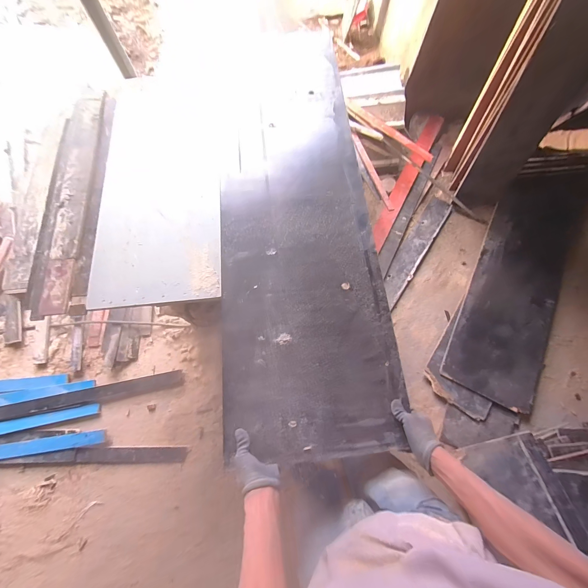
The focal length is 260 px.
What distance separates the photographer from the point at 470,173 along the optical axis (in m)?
1.572

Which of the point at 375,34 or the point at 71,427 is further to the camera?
the point at 375,34

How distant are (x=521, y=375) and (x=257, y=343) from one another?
1.566 metres

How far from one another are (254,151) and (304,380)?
0.721m

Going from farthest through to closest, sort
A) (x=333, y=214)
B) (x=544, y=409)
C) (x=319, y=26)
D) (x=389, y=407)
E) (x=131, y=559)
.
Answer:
1. (x=319, y=26)
2. (x=544, y=409)
3. (x=131, y=559)
4. (x=333, y=214)
5. (x=389, y=407)

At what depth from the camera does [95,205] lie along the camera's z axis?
2.557 feet

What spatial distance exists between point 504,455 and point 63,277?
184.3cm

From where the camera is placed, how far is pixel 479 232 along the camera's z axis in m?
1.658

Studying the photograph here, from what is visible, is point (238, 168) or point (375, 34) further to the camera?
point (375, 34)

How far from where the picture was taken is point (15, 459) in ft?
4.390

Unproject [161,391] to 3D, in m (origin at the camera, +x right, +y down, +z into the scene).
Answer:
(-0.732, 0.538, 1.442)

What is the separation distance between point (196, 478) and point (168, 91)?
1.755 meters

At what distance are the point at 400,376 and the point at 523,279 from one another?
1531 millimetres

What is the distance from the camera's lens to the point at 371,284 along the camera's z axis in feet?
2.355

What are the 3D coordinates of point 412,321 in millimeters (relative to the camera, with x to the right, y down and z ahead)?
(716, 165, 1575)

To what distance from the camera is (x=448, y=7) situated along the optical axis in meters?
1.372

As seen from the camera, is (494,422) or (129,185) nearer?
(129,185)

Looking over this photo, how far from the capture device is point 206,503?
135.5cm

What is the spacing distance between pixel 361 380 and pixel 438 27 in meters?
2.005

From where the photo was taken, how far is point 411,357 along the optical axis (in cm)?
149.3

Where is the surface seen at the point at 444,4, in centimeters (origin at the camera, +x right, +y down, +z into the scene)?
(79.5, -152.7, 137.7)

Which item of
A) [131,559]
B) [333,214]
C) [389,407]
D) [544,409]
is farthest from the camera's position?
[544,409]

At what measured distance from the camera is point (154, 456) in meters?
1.379
